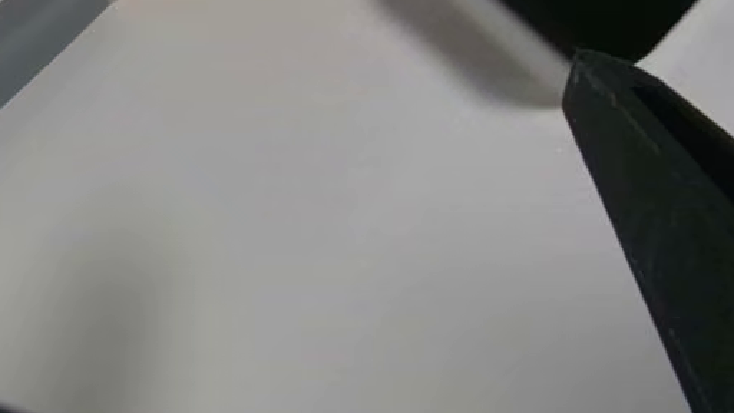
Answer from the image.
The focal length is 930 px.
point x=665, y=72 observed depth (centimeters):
27
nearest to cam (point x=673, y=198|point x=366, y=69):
point x=673, y=198
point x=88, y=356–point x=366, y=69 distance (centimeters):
11
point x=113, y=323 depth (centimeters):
24
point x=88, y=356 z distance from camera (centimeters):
23
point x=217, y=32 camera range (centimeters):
25
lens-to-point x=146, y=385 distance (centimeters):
24
